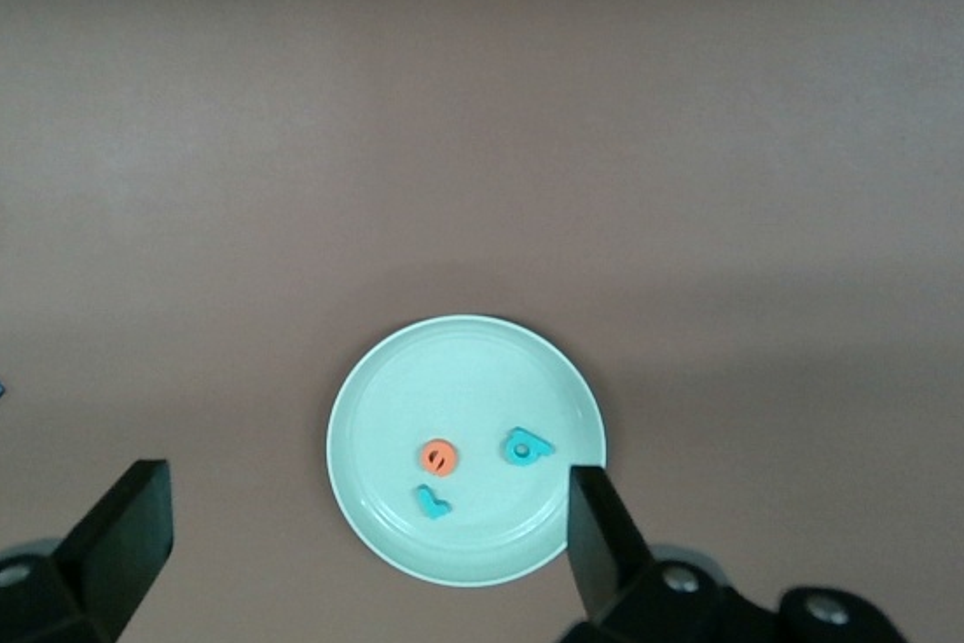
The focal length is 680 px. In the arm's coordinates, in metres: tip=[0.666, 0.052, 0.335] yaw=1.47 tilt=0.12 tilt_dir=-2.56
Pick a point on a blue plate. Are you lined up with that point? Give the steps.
Blue plate: at (475, 383)
Where the gripper would land: (435, 302)
Offset right in the image ≈ 0.029 m
Offset up in the image ≈ -0.058 m
Image right, in the arm's axes = (cos(yaw), sin(yaw)) = (cos(1.47), sin(1.47)) = (0.101, 0.995)
Image up, in the arm's axes = (-sin(yaw), cos(yaw)) = (-0.995, 0.101)
Move = offset right · image right + offset up · image up = 0.029 · (0.101, 0.995) + (-0.058) · (-0.995, 0.101) = (0.061, 0.023) m
Goal = tip + move = (0.666, 0.052) + (0.061, 0.023) = (0.727, 0.075) m
Distance to move = √(0.061² + 0.023²) = 0.065 m
Lined up (within 0.02 m)? 0.065 ≥ 0.02, so no
